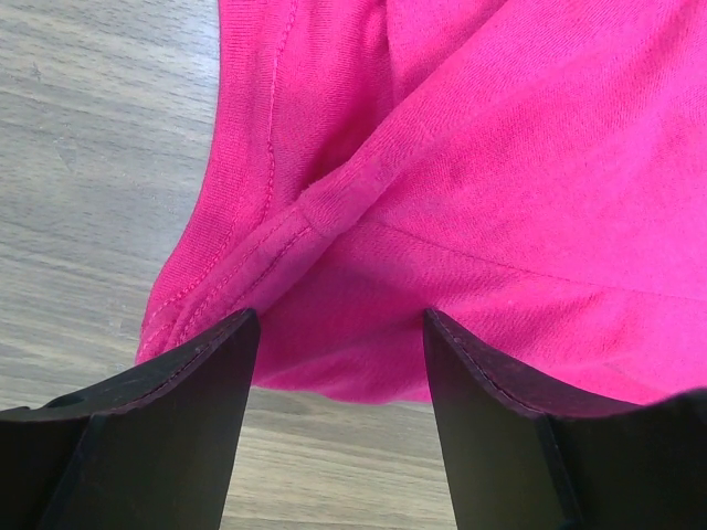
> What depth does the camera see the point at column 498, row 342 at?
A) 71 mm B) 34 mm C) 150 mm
C
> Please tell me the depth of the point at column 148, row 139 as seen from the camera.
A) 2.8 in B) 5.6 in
B
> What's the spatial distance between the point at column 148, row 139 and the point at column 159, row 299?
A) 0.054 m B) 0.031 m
A
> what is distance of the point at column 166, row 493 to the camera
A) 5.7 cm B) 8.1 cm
B
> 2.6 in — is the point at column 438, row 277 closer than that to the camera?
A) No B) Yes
A
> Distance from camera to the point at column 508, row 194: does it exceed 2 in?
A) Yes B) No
A
